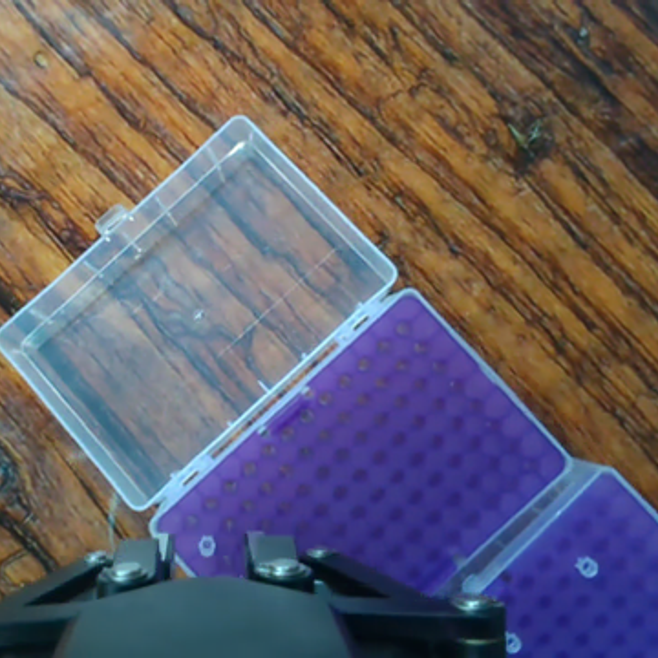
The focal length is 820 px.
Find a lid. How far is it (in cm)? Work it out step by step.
Position in the image: (169, 335)
Endpoints: (65, 425), (315, 187)
Span in pixels = sqrt((315 - 65)^2 + (425 - 187)^2) = 345 px
Actual span: about 13.6 cm
Depth = focal length * actual span / span in pixels = 820 * 13.6 / 345 = 32.3 cm
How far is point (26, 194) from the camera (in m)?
0.328
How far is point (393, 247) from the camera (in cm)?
32.8
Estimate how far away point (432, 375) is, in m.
0.281
